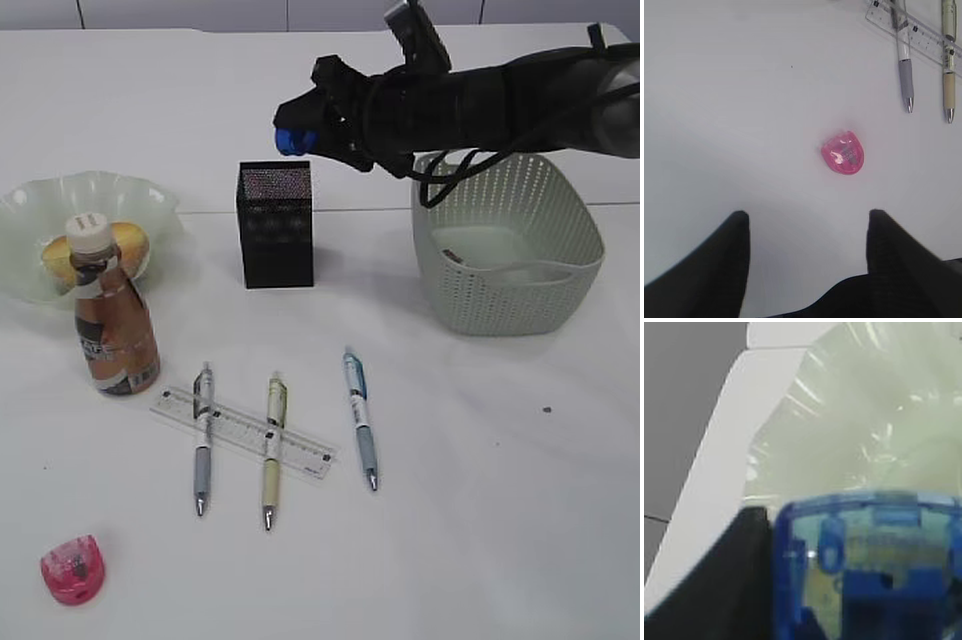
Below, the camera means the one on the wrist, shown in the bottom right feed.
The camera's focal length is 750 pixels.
distance from camera to the plate located at column 870, row 397? Round it.
44 centimeters.
Let me know whether the blue pencil sharpener located at column 893, row 636 is farther from the camera than 5.2 centimeters.
Yep.
Which of the spot at pixel column 730, row 451 and the spot at pixel column 654, row 445 is the camera farther from?
The spot at pixel column 654, row 445.
Work out how far the spot at pixel column 655, row 410 is from the camera's viewpoint. Round it.
116 centimeters.
